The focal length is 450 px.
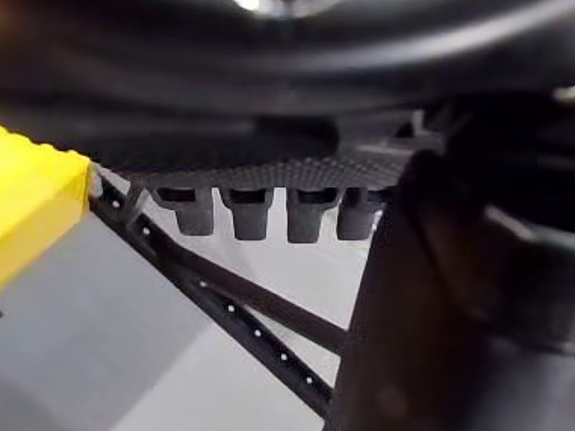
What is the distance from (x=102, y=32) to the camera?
0.047 meters

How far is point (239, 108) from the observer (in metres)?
0.054

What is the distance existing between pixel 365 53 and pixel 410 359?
3.3cm

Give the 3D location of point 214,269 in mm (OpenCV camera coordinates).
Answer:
(-102, 77, 622)

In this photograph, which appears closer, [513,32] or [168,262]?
[513,32]

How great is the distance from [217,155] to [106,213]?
25.45 inches

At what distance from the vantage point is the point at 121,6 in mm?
46

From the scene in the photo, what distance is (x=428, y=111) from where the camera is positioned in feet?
0.182

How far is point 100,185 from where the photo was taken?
0.653m

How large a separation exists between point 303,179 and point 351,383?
1.48 inches

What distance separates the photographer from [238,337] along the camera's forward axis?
63.8 centimetres

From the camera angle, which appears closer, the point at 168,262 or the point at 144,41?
the point at 144,41

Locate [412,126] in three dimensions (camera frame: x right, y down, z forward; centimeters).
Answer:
(1.5, -1.0, 5.8)

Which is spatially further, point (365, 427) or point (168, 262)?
point (168, 262)

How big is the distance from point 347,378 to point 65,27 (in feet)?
0.173

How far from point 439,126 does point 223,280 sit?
569 millimetres

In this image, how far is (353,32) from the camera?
48mm

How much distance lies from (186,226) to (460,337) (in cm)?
10.0

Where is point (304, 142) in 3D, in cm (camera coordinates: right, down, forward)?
(0.2, -0.9, 6.3)

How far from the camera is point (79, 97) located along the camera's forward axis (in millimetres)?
52

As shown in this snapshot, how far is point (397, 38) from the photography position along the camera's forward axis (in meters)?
0.048
